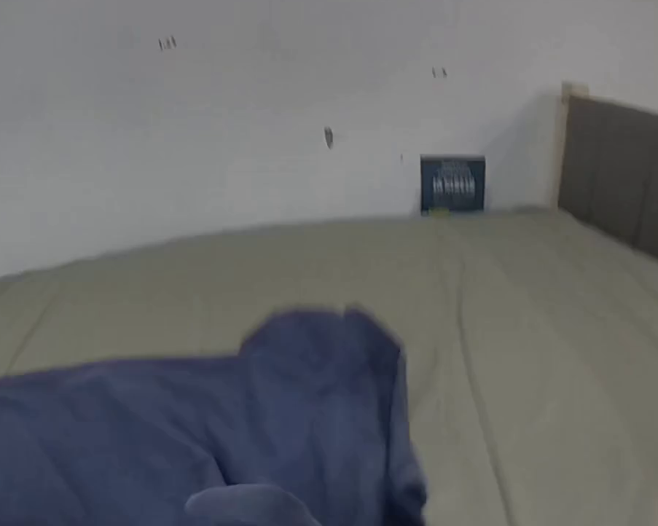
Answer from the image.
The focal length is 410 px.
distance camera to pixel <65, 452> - 226 millimeters
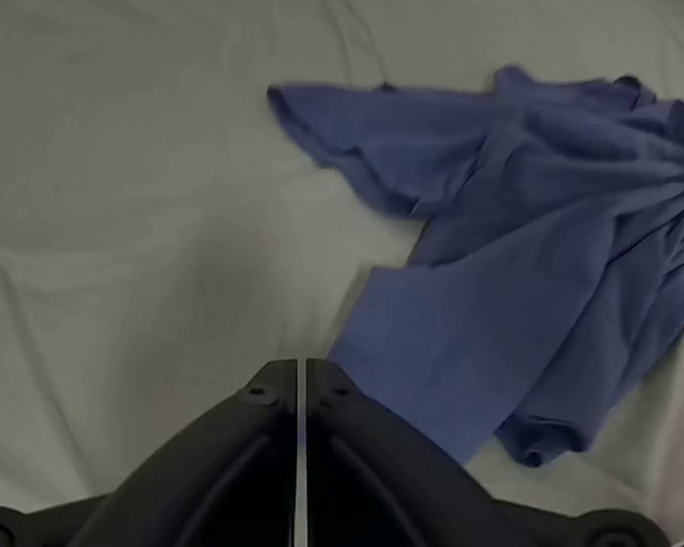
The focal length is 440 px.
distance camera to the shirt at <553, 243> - 271 millimeters
